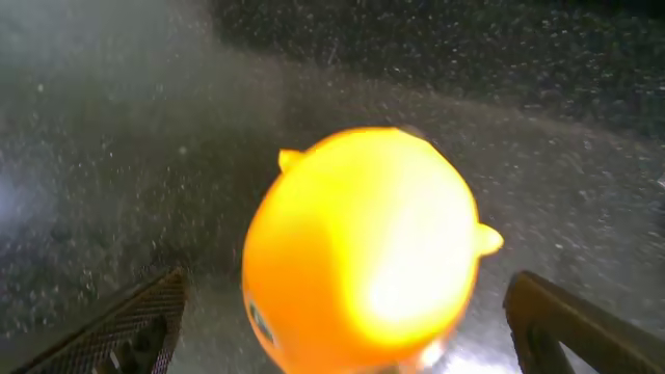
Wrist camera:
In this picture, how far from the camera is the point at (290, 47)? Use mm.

It's roughly 248 millimeters from the lens.

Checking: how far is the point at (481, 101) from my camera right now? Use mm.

Looks like 218 millimeters.

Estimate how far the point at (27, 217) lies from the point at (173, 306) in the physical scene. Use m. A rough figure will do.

It comes to 0.22 meters.

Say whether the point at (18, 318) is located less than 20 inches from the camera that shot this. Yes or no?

Yes

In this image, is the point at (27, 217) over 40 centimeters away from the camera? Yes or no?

No

